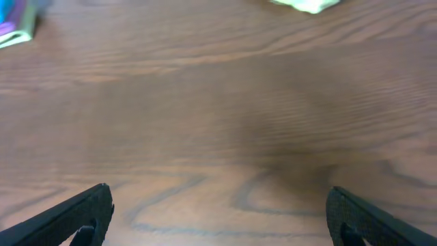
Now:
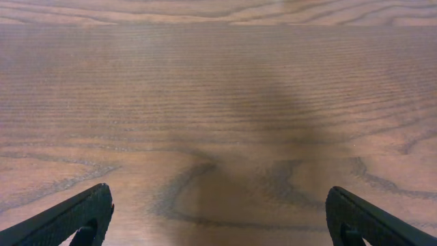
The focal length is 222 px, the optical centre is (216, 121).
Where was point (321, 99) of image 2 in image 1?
[353, 112]
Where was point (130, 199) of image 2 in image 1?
[216, 198]
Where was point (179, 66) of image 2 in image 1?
[235, 97]
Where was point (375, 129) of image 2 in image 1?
[403, 134]
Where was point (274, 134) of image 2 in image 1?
[315, 145]
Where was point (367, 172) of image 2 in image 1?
[395, 171]
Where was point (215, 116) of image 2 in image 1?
[267, 135]
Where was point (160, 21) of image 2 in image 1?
[215, 61]
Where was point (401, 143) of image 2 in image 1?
[429, 145]
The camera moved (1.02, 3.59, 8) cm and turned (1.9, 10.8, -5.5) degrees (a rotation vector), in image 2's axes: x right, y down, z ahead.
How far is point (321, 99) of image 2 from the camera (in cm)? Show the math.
Same point in image 1: (353, 112)
Lens distortion: small
Without the rotation = (353, 112) rotated by (-1.9, -10.8, 5.5) degrees = (301, 130)
Disparity in y = 130 - 99 = 31 px
Pixels from centre = 130 - 121 = 9 px
Depth = (focal length * move down - pixels from centre * move ahead) / disparity = (222 * 3.59 - 9 * 8) / 31 = (796.98 - 72) / 31 = 724.98 / 31 = 23.4 cm
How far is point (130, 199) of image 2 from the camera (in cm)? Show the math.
Same point in image 1: (216, 198)
Lens distortion: small
Without the rotation = (216, 198) rotated by (-1.9, -10.8, 5.5) degrees = (165, 206)
Disparity in x = 165 - 130 = 35 px
Pixels from centre = 165 - 216 = -51 px
Depth = (focal length * move right - pixels from centre * move ahead) / disparity = (222 * 1.02 - (-51) * 8) / 35 = (226.44 - (-408)) / 35 = 634.44 / 35 = 18.1 cm
